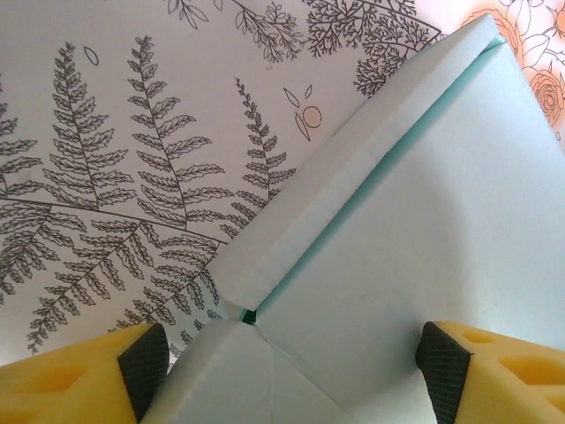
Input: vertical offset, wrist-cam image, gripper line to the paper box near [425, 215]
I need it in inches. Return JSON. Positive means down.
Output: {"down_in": -1.3}
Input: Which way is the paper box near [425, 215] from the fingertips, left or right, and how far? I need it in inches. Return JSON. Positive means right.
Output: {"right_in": 1.4}
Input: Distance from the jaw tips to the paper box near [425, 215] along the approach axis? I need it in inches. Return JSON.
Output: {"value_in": 0.4}
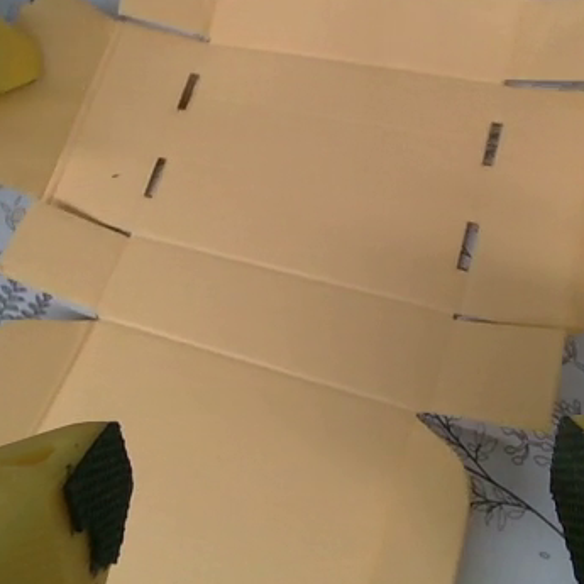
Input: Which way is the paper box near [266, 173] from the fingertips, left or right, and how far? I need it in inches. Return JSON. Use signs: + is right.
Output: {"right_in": -1.1}
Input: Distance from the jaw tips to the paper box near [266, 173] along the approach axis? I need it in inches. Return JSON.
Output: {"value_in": 7.9}
